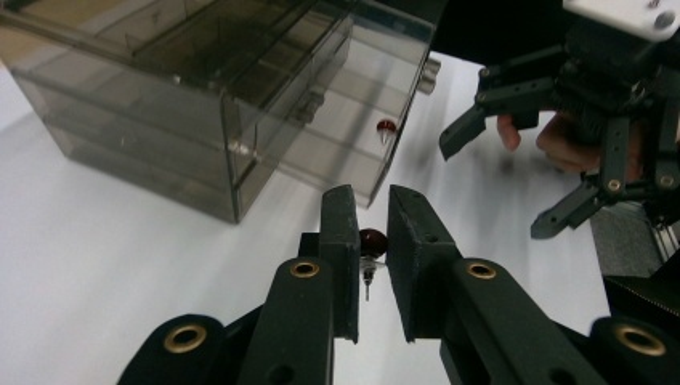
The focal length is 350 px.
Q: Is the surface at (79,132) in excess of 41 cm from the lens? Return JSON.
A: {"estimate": false}
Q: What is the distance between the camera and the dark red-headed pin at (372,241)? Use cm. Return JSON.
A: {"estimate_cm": 9.5}
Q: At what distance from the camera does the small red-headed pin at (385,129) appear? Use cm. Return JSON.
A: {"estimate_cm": 19.5}
